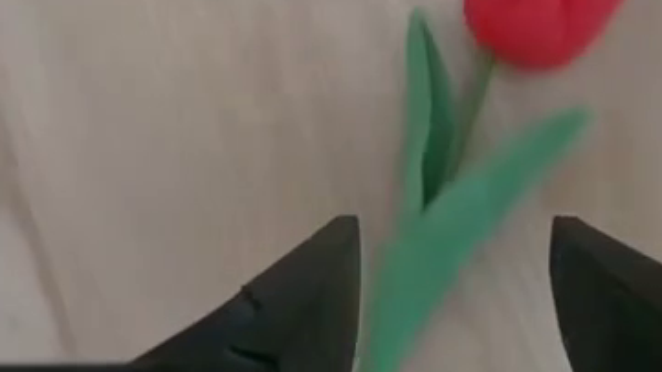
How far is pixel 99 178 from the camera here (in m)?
0.174

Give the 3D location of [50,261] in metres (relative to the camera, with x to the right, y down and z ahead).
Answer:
(-0.078, 0.021, 0.179)

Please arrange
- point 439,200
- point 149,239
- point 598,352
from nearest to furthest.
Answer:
point 598,352 → point 439,200 → point 149,239

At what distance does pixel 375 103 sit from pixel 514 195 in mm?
45

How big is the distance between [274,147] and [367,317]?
54 millimetres

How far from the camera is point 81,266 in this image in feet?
0.584

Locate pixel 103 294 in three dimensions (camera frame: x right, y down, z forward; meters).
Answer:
(-0.063, 0.030, 0.178)

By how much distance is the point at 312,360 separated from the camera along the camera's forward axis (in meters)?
0.073

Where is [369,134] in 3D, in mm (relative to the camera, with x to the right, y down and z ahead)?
(11, -14, 161)

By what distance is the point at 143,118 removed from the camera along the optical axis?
0.556ft

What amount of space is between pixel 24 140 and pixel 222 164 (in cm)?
5.6

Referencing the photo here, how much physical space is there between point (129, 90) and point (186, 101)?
0.053 ft

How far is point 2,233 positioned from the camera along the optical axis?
0.590 feet

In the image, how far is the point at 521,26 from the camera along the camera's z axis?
0.135 meters

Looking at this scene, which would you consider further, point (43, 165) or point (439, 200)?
point (43, 165)

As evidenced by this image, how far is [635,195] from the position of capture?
0.502 ft

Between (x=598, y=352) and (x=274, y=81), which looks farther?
(x=274, y=81)

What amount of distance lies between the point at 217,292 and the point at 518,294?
84mm

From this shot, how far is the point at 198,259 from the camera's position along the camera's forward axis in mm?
173

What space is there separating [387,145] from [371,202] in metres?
0.016

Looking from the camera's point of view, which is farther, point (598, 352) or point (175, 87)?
point (175, 87)

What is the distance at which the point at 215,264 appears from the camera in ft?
0.565

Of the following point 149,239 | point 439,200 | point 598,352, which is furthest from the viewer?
point 149,239
